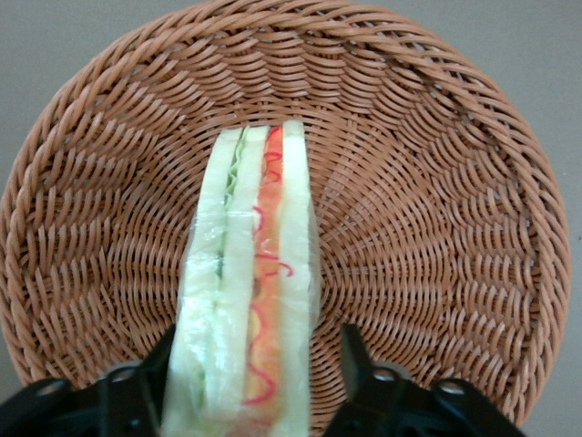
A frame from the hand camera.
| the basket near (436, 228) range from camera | 0.214m |
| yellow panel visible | no |
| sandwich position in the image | (250, 301) |
